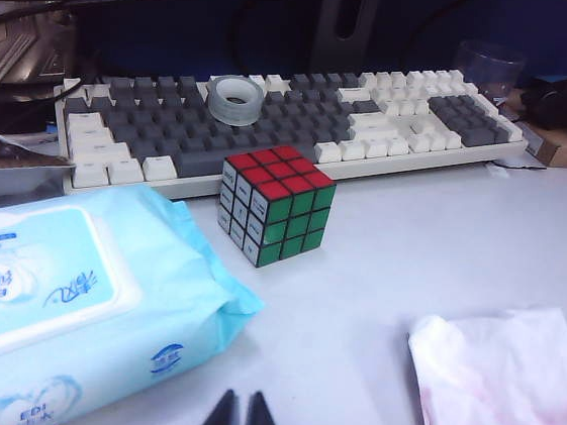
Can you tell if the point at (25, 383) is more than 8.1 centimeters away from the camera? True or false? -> True.
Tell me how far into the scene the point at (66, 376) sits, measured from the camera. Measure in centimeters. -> 18.2 centimeters.
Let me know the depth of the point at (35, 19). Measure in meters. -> 0.385 meters.
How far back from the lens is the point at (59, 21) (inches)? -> 15.6 inches.
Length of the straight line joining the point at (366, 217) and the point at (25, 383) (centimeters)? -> 26.8 centimeters.
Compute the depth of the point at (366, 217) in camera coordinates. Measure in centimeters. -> 37.7 centimeters.
